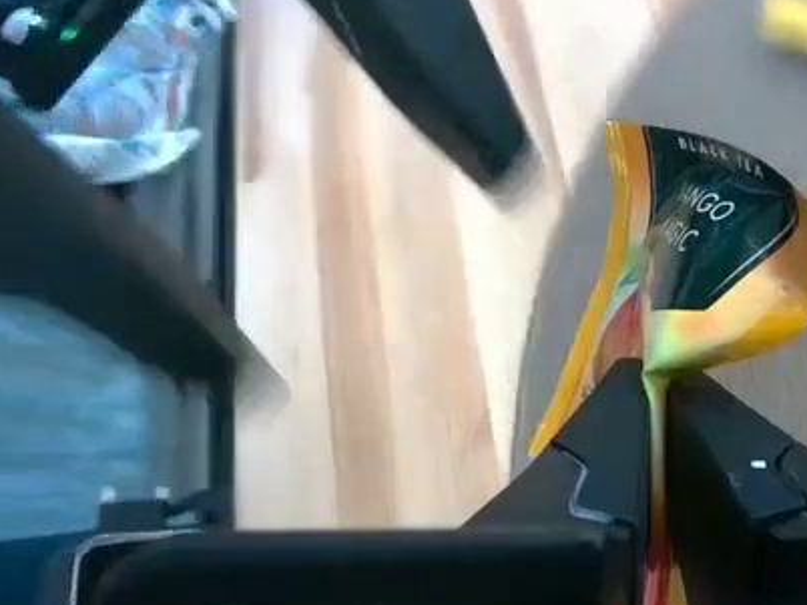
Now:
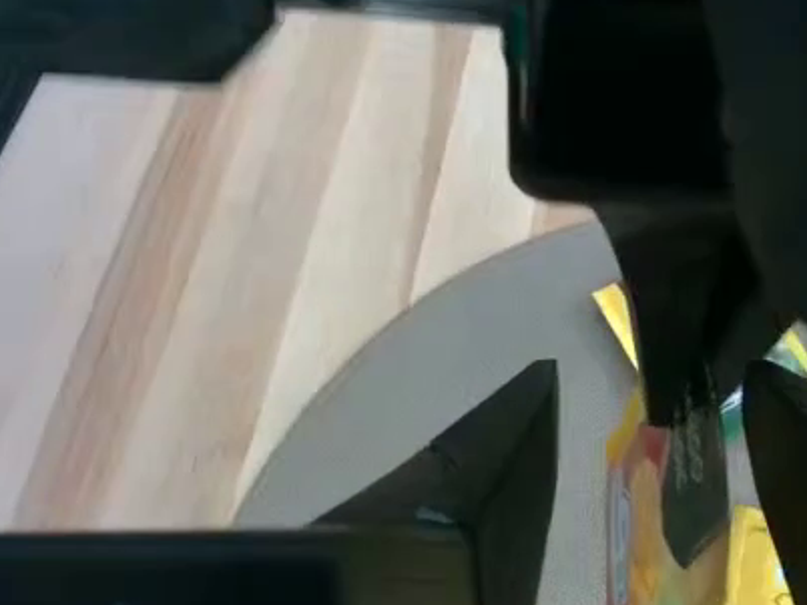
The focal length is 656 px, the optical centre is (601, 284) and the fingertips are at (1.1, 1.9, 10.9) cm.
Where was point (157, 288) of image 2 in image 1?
[362, 328]
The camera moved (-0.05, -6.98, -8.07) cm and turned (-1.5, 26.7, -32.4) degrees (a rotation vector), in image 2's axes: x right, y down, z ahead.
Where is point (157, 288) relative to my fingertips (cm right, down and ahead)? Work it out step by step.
In image 1: (362, 328)
Lens distortion: small
Without the rotation = (362, 328) rotated by (1.5, -26.7, 32.4) degrees = (-48, 34)
Disparity in y = 34 - 288 = -254 px
Pixels from centre = 34 - 284 = -250 px
Depth = (focal length · move down - pixels from centre · move ahead) / disparity = (656 · (-6.98) - (-250) · (-8.07)) / (-254) = (-4578.88 - 2017.5) / (-254) = -6596.38 / (-254) = 26.0 cm
Right of the camera ≈ -17.8 cm
Down from the camera ≈ 0.2 cm
Offset = (right, down, depth) - fingertips = (-17.8, 0.2, 26.0) - (1.1, 1.9, 10.9) = (-18.9, -1.7, 15.1) cm
Would the fingertips close on that exact spot? no
